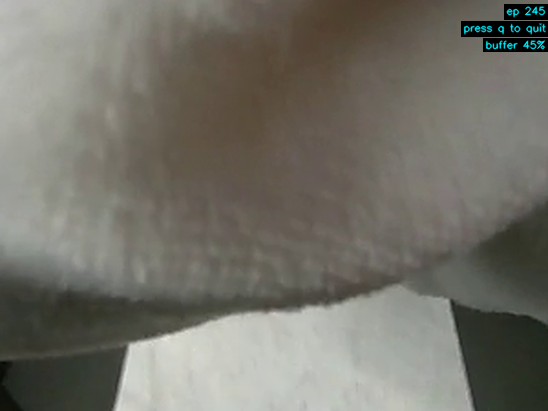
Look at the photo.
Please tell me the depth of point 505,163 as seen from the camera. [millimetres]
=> Around 59 millimeters.
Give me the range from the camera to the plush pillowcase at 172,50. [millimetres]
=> Around 53 millimeters.
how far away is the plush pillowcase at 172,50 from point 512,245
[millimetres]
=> Around 38 millimeters.
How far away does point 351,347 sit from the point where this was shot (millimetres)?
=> Around 190 millimeters.
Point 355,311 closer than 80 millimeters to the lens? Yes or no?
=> No.
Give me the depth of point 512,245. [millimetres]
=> Around 70 millimeters.
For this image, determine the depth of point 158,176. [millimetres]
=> Around 56 millimeters.
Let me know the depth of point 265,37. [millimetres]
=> Around 56 millimeters.
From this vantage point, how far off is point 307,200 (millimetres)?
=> Around 59 millimeters.
